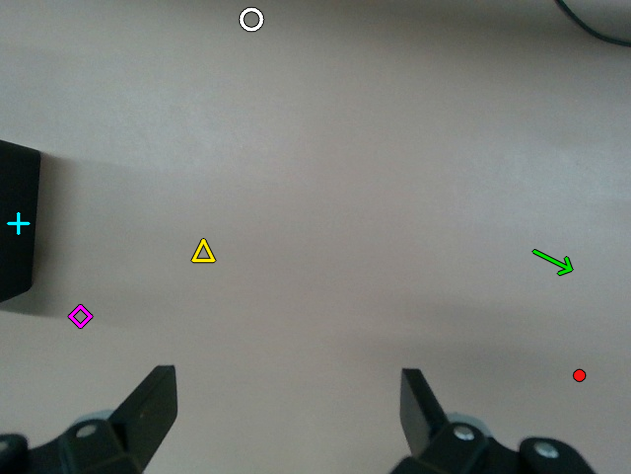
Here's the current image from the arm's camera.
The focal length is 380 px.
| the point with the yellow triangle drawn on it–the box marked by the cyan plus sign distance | 26.2cm |
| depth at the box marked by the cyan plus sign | 54.3cm |
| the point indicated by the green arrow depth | 57.2cm |
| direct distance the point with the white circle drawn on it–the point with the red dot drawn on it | 72.9cm |
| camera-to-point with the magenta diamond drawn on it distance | 59.7cm |
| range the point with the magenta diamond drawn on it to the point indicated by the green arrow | 76.1cm |
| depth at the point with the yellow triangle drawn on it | 58.4cm |
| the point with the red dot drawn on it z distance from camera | 58.4cm |
